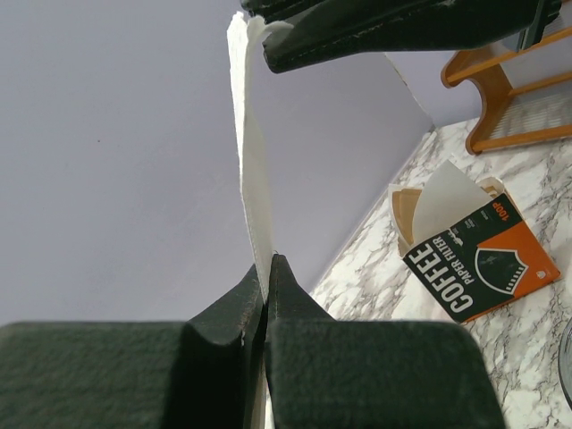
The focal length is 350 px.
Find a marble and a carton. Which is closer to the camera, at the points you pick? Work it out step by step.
Marble: pixel (368, 285), depth ~ 64.4 cm
Carton: pixel (466, 240), depth ~ 40.3 cm
Comparison: 40.3 < 64.4
Closer: carton
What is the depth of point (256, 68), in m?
0.71
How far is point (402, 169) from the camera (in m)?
0.88
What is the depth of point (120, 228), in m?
0.60
